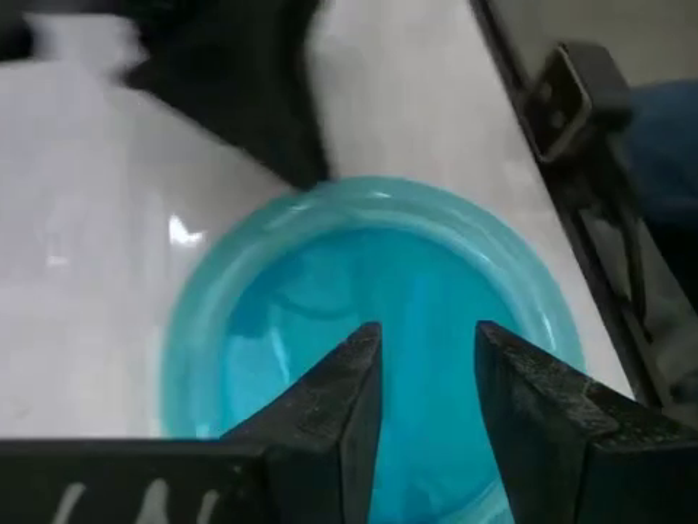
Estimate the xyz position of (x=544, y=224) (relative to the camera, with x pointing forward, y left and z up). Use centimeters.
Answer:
(22.4, -9.6, 1.8)

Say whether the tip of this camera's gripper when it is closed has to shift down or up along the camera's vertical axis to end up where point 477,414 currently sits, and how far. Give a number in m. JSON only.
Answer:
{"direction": "down", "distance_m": 0.040}

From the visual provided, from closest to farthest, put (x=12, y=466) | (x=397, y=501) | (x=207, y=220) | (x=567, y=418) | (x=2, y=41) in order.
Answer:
(x=12, y=466) → (x=567, y=418) → (x=2, y=41) → (x=397, y=501) → (x=207, y=220)

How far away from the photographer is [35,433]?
0.17 m

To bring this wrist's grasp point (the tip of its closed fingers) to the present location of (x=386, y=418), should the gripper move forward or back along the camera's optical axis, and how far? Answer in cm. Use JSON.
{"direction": "forward", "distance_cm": 7.1}

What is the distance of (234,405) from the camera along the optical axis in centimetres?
17.9

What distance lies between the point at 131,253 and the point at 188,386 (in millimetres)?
64

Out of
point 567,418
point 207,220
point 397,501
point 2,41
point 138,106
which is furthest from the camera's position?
point 138,106

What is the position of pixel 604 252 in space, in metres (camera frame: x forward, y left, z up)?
(0.216, -0.122, 0.005)

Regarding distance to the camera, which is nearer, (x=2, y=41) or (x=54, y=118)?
(x=2, y=41)

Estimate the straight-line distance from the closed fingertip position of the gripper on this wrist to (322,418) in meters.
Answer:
0.05

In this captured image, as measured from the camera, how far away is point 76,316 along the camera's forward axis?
0.631 ft

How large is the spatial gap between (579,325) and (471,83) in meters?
0.15

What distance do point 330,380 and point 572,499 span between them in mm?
38

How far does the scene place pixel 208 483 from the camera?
0.120 ft

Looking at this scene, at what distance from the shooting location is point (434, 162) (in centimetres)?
23.7

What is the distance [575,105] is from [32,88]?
25.9 centimetres

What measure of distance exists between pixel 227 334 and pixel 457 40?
0.22 meters

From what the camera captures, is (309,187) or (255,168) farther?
(255,168)

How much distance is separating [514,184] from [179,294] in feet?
0.54

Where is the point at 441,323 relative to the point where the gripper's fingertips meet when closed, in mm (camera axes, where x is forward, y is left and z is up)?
(88, -20, -6)

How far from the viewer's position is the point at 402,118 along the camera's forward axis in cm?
24.9

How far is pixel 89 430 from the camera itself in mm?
174

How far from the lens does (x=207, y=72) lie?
0.17 meters

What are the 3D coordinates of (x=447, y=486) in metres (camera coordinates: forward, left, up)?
(0.171, -0.036, -0.083)

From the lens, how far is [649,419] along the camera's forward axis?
59 mm

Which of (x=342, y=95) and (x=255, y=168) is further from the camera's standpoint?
(x=342, y=95)
